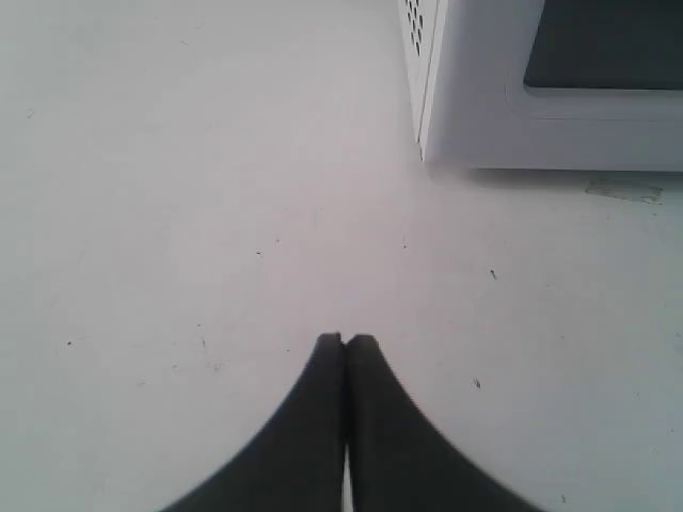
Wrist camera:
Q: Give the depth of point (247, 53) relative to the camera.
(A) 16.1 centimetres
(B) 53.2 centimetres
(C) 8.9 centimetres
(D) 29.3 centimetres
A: B
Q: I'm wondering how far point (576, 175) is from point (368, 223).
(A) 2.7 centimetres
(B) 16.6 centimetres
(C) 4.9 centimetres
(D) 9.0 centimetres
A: B
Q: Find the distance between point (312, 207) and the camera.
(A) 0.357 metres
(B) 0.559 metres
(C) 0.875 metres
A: A
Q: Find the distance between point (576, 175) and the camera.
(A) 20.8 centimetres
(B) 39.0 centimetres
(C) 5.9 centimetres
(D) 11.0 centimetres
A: B
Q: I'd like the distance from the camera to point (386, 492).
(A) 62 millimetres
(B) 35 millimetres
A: A
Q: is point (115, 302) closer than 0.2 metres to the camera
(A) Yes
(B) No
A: B
